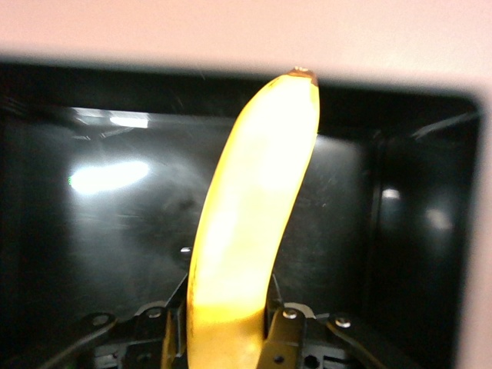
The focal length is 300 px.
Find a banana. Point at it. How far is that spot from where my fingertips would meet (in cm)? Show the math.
Where the fingertips would meet: pixel (229, 300), depth ≈ 16.4 cm
Banana: pixel (254, 231), depth ≈ 12.1 cm
Ahead = object depth - fingertip depth = 12.1 - 16.4 = -4.3 cm
Right of the fingertips ≈ 1.3 cm
Down from the fingertips ≈ -4.5 cm
Total distance = √(ahead² + right² + down²) = √((-4.3)² + 1.3² + (-4.5)²) = 6.4 cm
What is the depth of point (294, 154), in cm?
12.0
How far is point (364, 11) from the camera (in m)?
0.23
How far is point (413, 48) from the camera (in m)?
0.23
